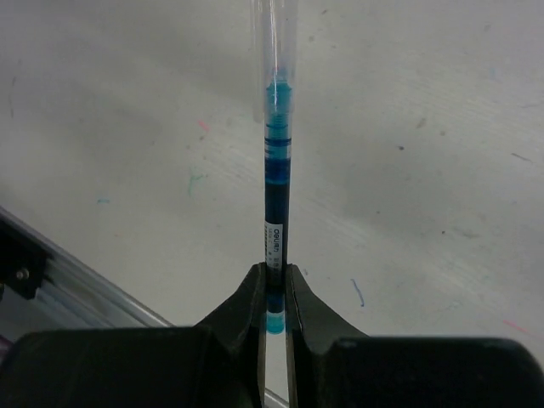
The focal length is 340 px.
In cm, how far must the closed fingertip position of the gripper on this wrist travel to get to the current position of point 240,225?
14.0

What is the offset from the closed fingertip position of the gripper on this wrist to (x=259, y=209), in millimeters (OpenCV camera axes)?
(-14, -18, 127)

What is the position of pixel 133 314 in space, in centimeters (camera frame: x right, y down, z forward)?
(-15.4, 11.2, 35.1)

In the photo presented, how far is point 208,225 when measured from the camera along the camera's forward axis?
29.7 centimetres

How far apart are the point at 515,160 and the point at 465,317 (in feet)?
0.38

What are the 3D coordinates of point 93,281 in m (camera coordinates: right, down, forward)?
(-0.201, 0.079, 0.361)

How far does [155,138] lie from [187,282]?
137 millimetres

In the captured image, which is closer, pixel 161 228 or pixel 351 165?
pixel 351 165

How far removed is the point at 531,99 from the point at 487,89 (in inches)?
0.98

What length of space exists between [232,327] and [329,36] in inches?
8.51

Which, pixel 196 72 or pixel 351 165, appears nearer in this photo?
pixel 351 165

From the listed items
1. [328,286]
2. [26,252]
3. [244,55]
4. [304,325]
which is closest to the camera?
[304,325]

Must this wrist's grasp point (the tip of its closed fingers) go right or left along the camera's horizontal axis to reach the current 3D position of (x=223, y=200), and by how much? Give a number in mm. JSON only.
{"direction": "left", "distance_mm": 45}

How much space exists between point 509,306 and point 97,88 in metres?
0.38

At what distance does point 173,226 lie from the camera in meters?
0.31

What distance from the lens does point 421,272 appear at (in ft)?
0.80

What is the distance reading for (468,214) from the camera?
0.22m

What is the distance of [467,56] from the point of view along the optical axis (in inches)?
8.03

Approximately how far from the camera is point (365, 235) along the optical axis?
9.90 inches

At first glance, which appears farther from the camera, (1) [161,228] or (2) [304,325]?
(1) [161,228]

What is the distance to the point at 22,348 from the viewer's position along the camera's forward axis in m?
0.03

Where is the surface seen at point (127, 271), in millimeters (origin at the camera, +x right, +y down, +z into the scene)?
(-157, 64, 345)

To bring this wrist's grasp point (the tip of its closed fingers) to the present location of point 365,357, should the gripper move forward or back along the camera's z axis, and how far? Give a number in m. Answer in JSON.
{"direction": "back", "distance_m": 0.118}

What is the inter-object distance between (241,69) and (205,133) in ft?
0.20

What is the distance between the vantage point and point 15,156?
0.36m

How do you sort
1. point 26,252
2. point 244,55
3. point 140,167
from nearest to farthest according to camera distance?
point 244,55
point 140,167
point 26,252

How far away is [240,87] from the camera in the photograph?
258 millimetres
